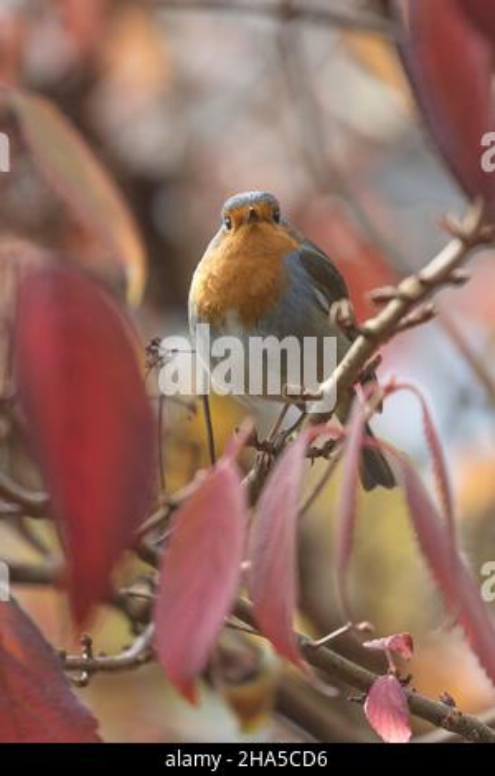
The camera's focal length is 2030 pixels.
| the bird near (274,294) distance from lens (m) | 0.786 |
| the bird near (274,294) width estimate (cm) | 6.1 |
